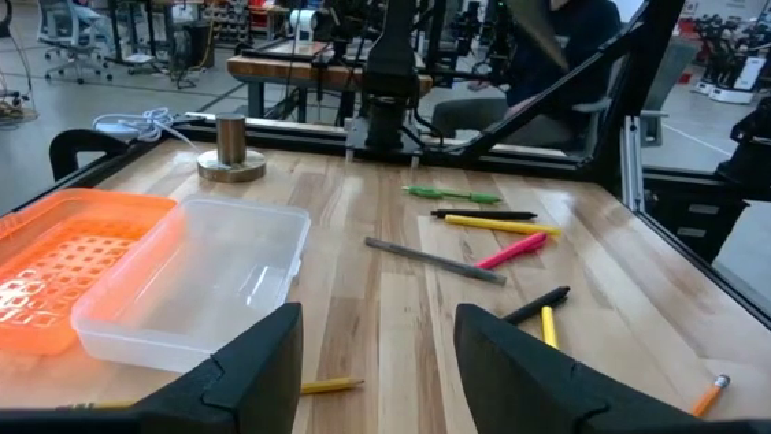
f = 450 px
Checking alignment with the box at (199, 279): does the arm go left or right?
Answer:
Left
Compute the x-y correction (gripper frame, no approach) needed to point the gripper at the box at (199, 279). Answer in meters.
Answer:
Left by 0.142 meters, down by 0.104 meters
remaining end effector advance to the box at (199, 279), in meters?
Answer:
Approx. 0.267 meters
